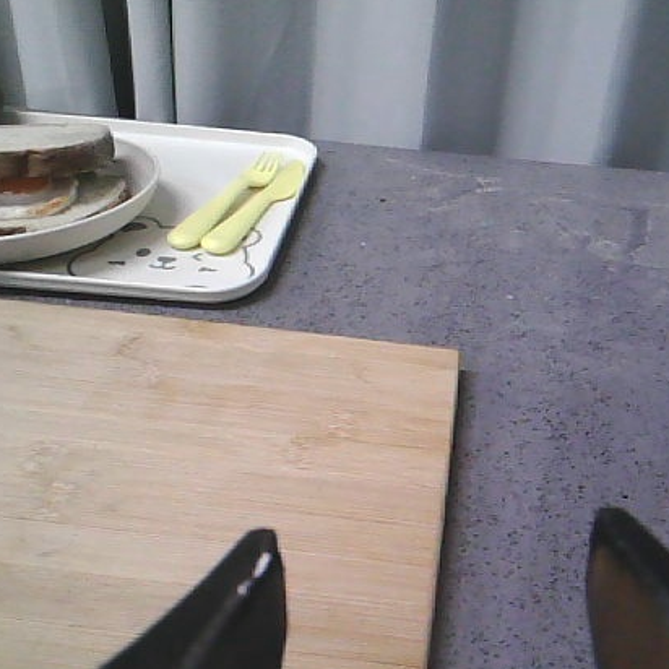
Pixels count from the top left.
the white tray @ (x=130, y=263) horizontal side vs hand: left
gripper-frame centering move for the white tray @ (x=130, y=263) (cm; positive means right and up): (-19.5, -5.2)
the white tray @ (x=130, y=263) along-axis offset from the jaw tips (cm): 40.2
